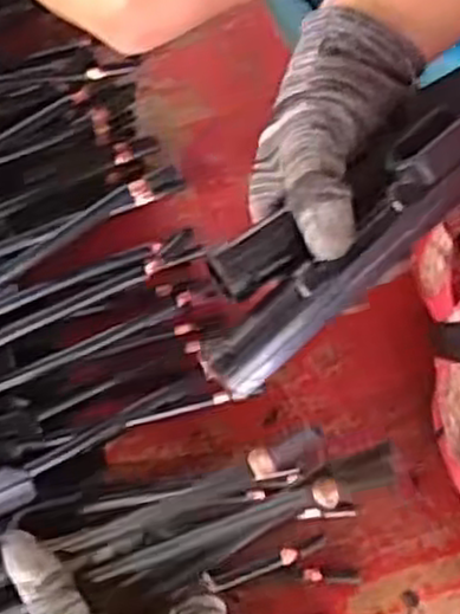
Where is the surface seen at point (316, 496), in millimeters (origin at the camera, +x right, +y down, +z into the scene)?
(35, 78, 364)

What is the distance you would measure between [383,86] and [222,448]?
0.293 meters

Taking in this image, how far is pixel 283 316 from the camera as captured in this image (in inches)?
14.60

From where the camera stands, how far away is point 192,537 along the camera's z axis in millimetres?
384

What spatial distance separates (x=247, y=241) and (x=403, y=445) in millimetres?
290

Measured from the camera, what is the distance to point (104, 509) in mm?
516

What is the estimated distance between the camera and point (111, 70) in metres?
0.639

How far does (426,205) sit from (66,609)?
22.9cm

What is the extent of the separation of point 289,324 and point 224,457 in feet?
0.833

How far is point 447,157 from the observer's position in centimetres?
36.3

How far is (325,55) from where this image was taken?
39.4 cm

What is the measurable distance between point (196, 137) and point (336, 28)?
1.043ft

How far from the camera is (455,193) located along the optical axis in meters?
0.367

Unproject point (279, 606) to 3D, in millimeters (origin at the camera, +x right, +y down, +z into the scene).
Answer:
(30, 188, 557)

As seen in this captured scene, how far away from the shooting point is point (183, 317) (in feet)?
2.039

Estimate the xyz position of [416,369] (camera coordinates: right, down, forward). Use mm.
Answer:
(129, 44, 626)

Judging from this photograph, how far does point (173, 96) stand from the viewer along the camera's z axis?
728mm
